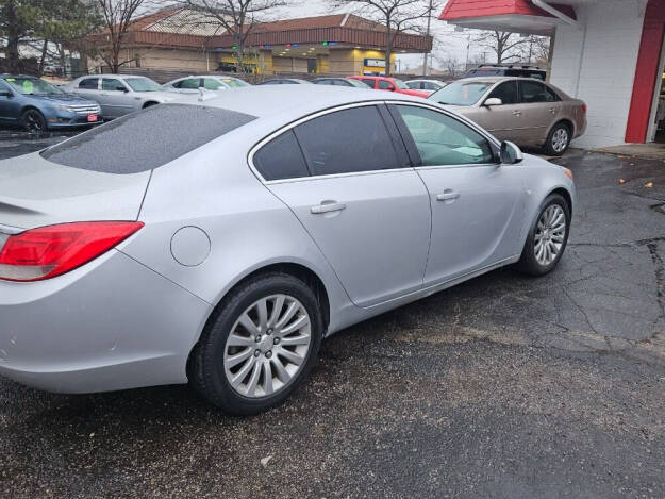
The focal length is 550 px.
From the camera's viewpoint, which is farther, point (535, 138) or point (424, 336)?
point (535, 138)

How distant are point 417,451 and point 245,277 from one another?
1120mm

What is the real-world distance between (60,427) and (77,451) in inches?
9.4

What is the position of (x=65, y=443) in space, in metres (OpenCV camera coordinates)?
(-1.21, 0.88, 2.63)

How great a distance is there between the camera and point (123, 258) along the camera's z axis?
7.53 ft

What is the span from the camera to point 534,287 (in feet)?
14.3

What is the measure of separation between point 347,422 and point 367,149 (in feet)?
5.04

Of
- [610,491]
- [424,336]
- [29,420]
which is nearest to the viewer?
[610,491]

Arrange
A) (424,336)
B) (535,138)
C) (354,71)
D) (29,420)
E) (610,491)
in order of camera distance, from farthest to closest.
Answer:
(354,71)
(535,138)
(424,336)
(29,420)
(610,491)

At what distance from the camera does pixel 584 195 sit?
7.73 meters

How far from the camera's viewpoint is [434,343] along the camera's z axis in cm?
350

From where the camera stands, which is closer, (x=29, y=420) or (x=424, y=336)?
(x=29, y=420)

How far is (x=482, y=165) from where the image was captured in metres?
3.88

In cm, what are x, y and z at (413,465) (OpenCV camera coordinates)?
(36, 95, 244)

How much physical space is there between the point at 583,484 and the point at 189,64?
46.0 meters

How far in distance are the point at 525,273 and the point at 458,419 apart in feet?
7.06

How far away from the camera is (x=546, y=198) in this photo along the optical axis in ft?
14.4

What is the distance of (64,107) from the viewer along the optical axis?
1424cm

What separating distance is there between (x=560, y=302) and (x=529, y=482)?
2.07 meters

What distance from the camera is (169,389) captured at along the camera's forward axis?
3066 mm

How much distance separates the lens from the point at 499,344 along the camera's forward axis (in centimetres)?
347

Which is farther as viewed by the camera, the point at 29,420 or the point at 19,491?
the point at 29,420

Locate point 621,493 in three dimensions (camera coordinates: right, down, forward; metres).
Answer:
(1.20, 1.01, 2.25)
